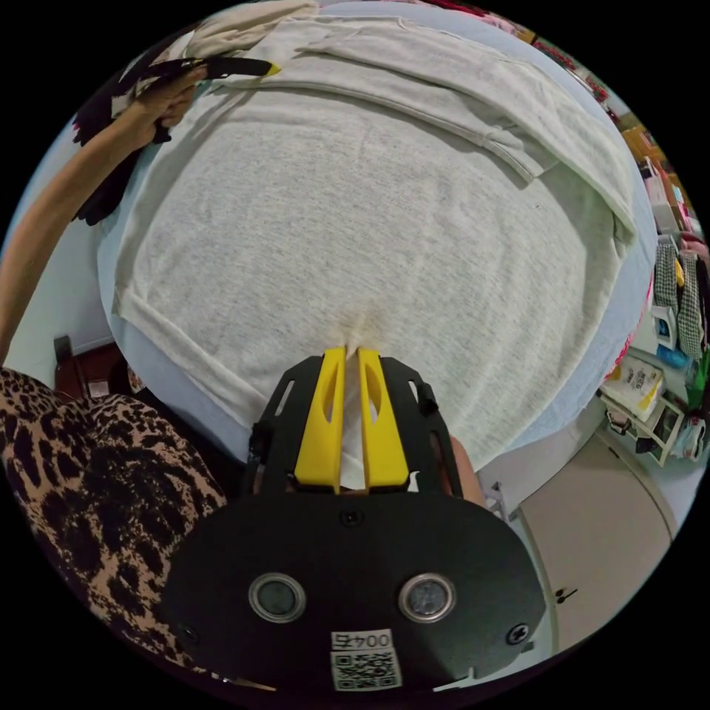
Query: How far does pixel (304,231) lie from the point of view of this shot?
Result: About 17.9 centimeters
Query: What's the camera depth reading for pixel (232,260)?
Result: About 19.5 centimeters
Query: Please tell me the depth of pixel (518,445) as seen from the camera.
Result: About 20.9 centimeters
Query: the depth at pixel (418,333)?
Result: About 19.3 centimeters
